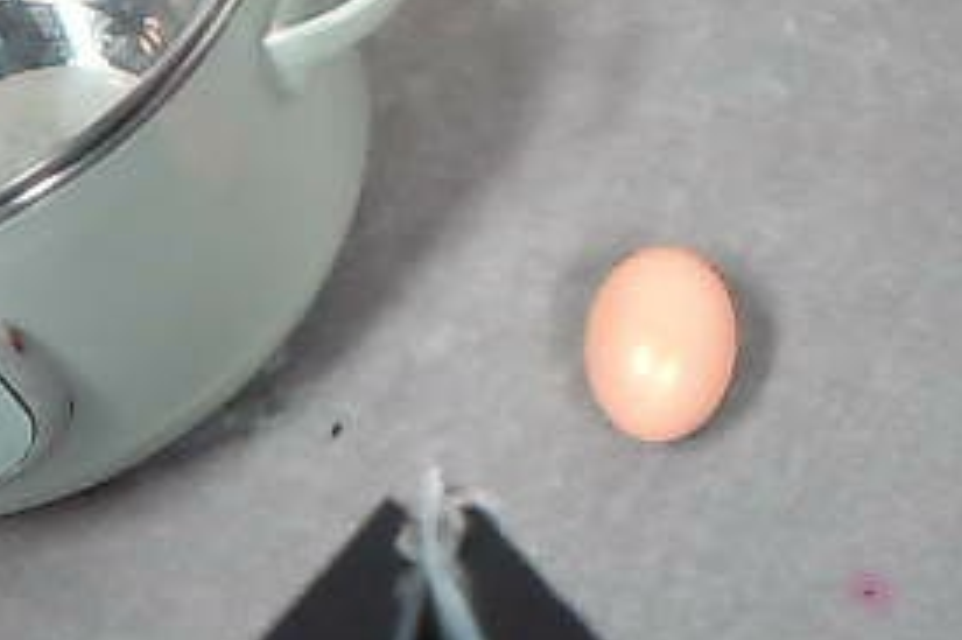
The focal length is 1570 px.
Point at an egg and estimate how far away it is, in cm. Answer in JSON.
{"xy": [662, 320], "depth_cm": 43.0}
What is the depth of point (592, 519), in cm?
43.9
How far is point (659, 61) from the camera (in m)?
0.533
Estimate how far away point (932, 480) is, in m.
0.430
